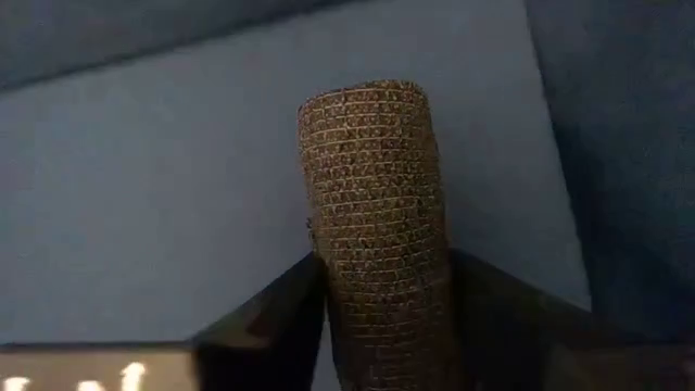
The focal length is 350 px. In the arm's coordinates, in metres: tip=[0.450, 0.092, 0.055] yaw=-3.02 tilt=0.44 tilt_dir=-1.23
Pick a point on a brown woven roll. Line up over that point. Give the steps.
Brown woven roll: pixel (374, 217)
Going straight down, the gripper lands at: (382, 260)
Error right in the picture ≈ -0.002 m
Error up in the picture ≈ 0.012 m
Picture right, in the arm's axes = (cos(yaw), sin(yaw)) = (cos(-3.02), sin(-3.02)) = (-0.993, -0.121)
Picture up, in the arm's axes = (-sin(yaw), cos(yaw)) = (0.121, -0.993)
Move = error right × picture right + error up × picture up = -0.002 × (-0.993, -0.121) + 0.012 × (0.121, -0.993) = (0.003, -0.012) m
Target = tip + move = (0.450, 0.092) + (0.003, -0.012) = (0.453, 0.080) m
Distance to move = √(0.003² + (-0.012)²) = 0.012 m
Already lined up (within 0.02 m)? 0.012 < 0.02, so yes
